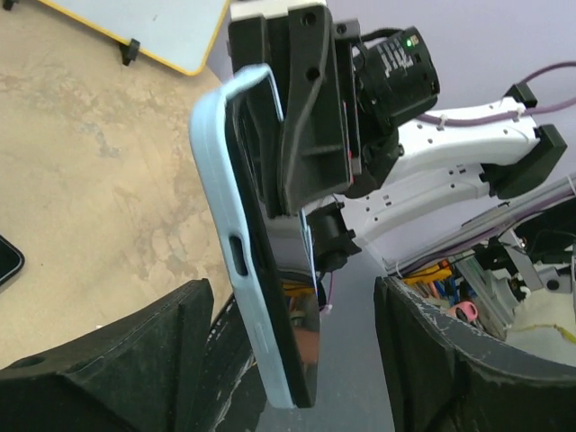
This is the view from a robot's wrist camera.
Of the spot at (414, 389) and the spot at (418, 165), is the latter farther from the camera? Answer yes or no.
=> Yes
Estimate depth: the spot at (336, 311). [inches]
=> I'd say 27.1 in.
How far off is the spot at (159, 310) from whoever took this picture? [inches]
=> Around 4.2 in.
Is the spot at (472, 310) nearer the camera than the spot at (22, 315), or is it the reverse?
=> It's the spot at (22, 315).
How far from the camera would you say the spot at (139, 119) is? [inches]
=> The depth is 22.8 in.
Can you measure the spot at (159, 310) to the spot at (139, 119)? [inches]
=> 21.0 in
